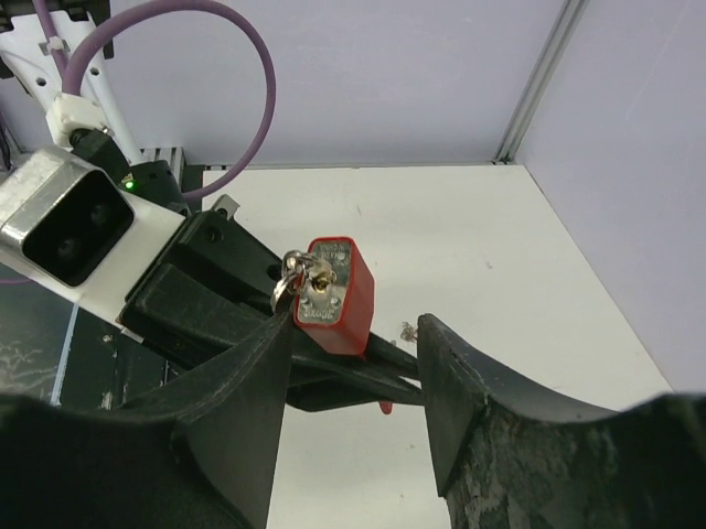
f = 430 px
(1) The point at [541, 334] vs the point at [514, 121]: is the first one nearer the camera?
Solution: Yes.
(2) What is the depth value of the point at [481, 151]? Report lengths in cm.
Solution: Roughly 102 centimeters.
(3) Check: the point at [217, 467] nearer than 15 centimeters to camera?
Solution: Yes.
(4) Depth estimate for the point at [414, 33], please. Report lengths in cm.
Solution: Roughly 77 centimeters.
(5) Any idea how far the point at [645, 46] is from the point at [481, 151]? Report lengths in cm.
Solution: Roughly 40 centimeters.
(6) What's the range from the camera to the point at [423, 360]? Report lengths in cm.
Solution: Roughly 14 centimeters.
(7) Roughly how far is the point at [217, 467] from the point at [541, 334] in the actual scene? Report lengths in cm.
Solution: Roughly 70 centimeters.
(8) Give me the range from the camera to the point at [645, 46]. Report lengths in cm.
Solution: Roughly 65 centimeters.
